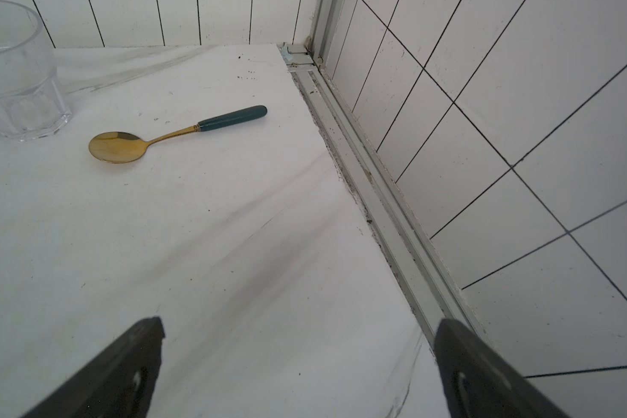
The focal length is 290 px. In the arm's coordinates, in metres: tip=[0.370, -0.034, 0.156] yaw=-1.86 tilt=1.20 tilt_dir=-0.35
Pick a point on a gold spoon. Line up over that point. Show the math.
Gold spoon: pixel (116, 147)
Going straight down, the gripper lands at: (267, 392)
Error right in the image ~ -0.167 m
Error up in the image ~ 0.177 m
Image right, in the arm's axes = (cos(yaw), sin(yaw)) = (cos(-1.86), sin(-1.86)) = (-0.285, -0.958)
Image up, in the arm's axes = (-sin(yaw), cos(yaw)) = (0.958, -0.285)
Move = error right * image right + error up * image up = -0.167 * (-0.285, -0.958) + 0.177 * (0.958, -0.285) = (0.217, 0.110) m
New position = tip + move = (0.370, -0.034) + (0.217, 0.110) = (0.587, 0.076) m
Length of the move = sqrt(0.217**2 + 0.110**2) = 0.243 m
Lined up before moving (within 0.02 m)? 0.243 >= 0.02, so no
